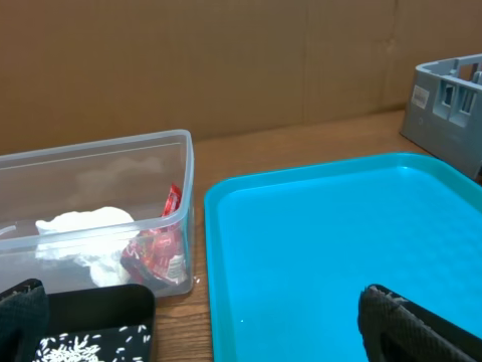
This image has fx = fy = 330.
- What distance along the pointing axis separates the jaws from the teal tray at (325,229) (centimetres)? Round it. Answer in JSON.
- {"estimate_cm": 22}
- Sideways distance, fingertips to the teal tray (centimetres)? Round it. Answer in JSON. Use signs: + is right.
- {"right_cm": 13}
